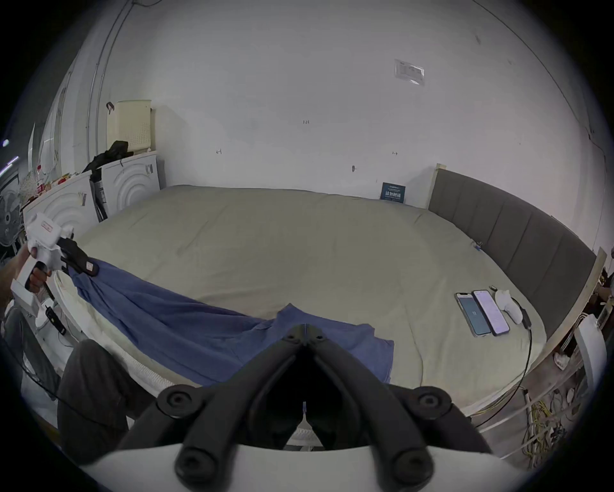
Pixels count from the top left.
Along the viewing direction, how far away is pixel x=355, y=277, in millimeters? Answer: 426 millimeters
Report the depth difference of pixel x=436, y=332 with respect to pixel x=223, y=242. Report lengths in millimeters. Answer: -228 millimeters
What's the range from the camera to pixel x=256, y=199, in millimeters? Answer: 913 millimeters
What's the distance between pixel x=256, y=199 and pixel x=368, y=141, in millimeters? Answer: 804 millimeters
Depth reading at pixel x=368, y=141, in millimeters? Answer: 1015 millimeters
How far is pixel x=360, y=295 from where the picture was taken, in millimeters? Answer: 376 millimeters
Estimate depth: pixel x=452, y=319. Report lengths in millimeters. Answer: 308 millimeters
